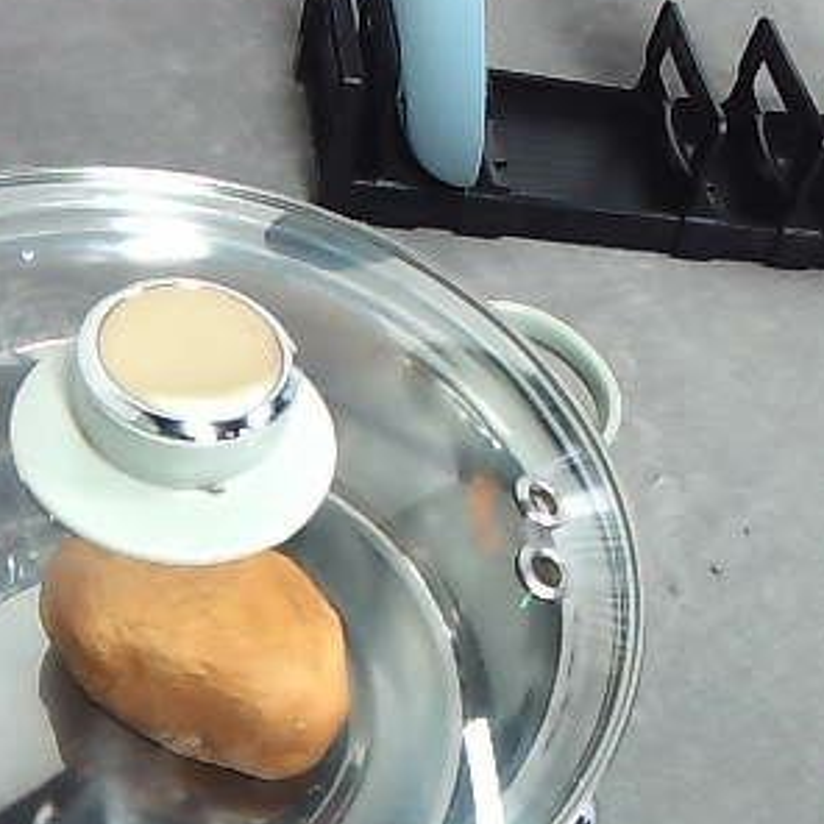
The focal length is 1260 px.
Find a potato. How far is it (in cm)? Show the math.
Pixel: (218, 661)
Edge pixels: (58, 650), (347, 670)
Apparent size = sqrt((347 - 58)**2 + (670 - 650)**2) = 290 px
Actual size ~ 7.8 cm
Distance = focal length * actual size / apparent size = 1260 * 7.8 / 290 = 33.9 cm
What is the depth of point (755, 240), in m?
0.671
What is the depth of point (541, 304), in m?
0.615
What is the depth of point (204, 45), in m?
0.667
